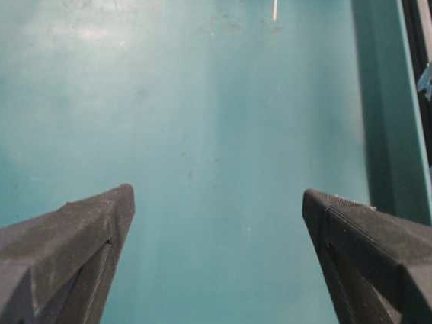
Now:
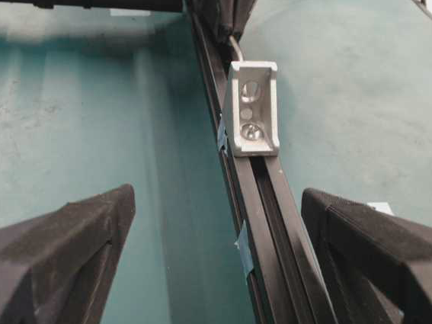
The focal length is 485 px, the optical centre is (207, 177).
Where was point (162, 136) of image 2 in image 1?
[364, 65]
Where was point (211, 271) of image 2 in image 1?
[400, 184]
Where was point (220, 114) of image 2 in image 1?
[427, 63]
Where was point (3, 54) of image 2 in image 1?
out of view
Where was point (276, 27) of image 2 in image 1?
out of view
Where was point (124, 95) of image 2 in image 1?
[331, 21]
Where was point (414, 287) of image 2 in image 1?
on the gripper
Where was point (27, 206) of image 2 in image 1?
[267, 118]
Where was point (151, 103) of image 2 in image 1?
[353, 30]
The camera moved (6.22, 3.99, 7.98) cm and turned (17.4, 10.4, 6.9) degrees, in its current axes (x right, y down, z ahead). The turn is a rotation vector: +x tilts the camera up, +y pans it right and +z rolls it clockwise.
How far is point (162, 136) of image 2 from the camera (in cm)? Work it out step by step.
In image 1: (364, 65)
Lens distortion: small
Corrected for the turn = (364, 65) rotated by (-17.4, -10.4, -6.9) degrees = (263, 204)
Shift in x = 263 - 162 = 101 px
Pixels from centre = 263 - 207 = 56 px
Depth = (focal length * move right - pixels from centre * move ahead) / shift = (485 * 6.22 - 56 * 7.98) / 101 = (3016.7 - 446.88) / 101 = 2569.82 / 101 = 25.4 cm
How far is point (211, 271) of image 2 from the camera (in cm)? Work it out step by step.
In image 1: (400, 184)
Lens distortion: small
Corrected for the turn = (400, 184) rotated by (-17.4, -10.4, -6.9) degrees = (318, 314)
Shift in x = 318 - 211 = 107 px
Pixels from centre = 318 - 207 = 111 px
Depth = (focal length * move right - pixels from centre * move ahead) / shift = (485 * 6.22 - 111 * 7.98) / 107 = (3016.7 - 885.78) / 107 = 2130.92 / 107 = 19.9 cm
